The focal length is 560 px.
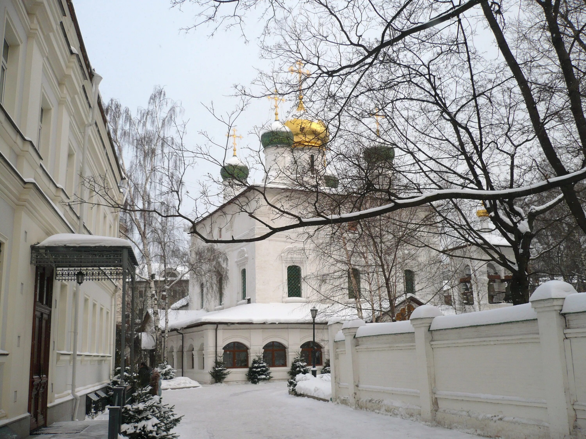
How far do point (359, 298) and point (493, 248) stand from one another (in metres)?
10.2

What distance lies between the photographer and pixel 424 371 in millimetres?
11031

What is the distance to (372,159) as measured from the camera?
9125 mm

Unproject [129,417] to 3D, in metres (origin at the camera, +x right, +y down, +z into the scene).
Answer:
(-2.54, 3.09, 8.69)

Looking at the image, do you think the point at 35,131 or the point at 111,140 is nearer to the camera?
the point at 35,131

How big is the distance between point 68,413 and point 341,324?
8101 millimetres

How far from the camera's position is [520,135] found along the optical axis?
1110cm

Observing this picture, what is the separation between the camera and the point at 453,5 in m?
7.25

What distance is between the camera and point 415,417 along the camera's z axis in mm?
11422

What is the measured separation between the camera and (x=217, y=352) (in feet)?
97.7

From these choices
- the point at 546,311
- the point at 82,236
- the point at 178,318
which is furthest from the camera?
the point at 178,318

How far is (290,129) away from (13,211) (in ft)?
14.9

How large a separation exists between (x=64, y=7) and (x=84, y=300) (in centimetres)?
816

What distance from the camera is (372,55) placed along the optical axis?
739 centimetres

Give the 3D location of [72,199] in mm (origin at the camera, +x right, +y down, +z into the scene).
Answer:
(-5155, -472, 13000)

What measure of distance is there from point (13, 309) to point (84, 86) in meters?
6.70

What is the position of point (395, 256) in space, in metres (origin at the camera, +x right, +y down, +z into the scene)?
(3.37, 1.21, 18.34)

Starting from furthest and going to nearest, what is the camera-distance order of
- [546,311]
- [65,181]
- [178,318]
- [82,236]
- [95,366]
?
1. [178,318]
2. [95,366]
3. [65,181]
4. [82,236]
5. [546,311]

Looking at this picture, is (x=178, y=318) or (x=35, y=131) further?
(x=178, y=318)

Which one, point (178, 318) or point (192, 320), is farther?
point (178, 318)

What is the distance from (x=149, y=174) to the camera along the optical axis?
26656 mm

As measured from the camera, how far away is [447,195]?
7480 mm

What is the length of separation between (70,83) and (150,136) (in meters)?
15.8
